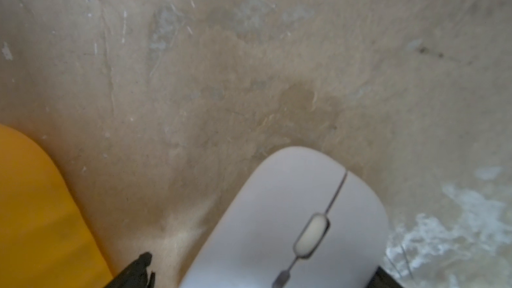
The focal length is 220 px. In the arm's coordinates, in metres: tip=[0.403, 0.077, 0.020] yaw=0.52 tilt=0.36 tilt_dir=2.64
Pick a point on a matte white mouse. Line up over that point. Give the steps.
Matte white mouse: pixel (324, 238)
Spot straight below the gripper: (251, 271)
Gap right in the image ≈ 0.027 m
Gap up in the image ≈ 0.024 m
Image right, in the arm's axes = (cos(yaw), sin(yaw)) = (cos(0.52), sin(0.52)) = (0.868, 0.497)
Image up, in the arm's axes = (-sin(yaw), cos(yaw)) = (-0.497, 0.868)
Move = gap right · image right + gap up · image up = 0.027 · (0.868, 0.497) + 0.024 · (-0.497, 0.868) = (0.012, 0.034) m
Goal = tip + move = (0.403, 0.077) + (0.012, 0.034) = (0.415, 0.111) m
Distance to move = √(0.012² + 0.034²) = 0.036 m
Lined up before the move (within 0.02 m)? 0.036 ≥ 0.02, so no
